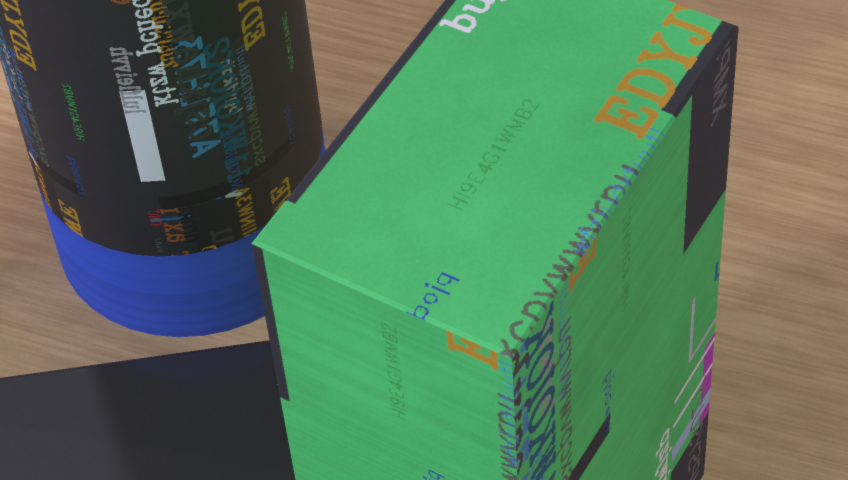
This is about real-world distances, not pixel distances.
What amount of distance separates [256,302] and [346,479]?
6.45 inches

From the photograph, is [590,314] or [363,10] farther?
[363,10]

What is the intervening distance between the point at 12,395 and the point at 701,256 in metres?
0.227

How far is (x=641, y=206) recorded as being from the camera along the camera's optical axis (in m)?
0.481

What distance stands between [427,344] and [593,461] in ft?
0.284

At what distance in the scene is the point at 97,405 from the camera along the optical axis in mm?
656

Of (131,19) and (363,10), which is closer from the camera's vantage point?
(131,19)

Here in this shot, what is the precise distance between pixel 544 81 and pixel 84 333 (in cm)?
24.4

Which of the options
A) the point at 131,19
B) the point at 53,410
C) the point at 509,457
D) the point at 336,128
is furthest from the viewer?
the point at 336,128

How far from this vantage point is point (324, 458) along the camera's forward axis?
51.8 cm

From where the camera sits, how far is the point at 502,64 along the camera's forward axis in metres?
0.491

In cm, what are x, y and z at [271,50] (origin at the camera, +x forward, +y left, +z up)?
(60.9, 4.2, 5.2)

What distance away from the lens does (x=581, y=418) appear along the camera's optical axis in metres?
0.503

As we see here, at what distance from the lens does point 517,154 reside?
0.474 metres

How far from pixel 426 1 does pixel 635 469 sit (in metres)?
0.249

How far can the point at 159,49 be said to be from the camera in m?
0.583

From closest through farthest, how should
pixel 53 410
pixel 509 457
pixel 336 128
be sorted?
pixel 509 457
pixel 53 410
pixel 336 128

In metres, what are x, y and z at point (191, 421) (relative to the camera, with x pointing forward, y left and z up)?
(0.651, 0.068, -0.053)

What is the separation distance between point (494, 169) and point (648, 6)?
58 mm

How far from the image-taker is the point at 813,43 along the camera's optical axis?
742mm

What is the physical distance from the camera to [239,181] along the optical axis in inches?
24.94

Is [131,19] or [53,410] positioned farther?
[53,410]

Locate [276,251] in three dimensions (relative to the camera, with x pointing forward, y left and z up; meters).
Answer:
(0.462, 0.031, -0.002)
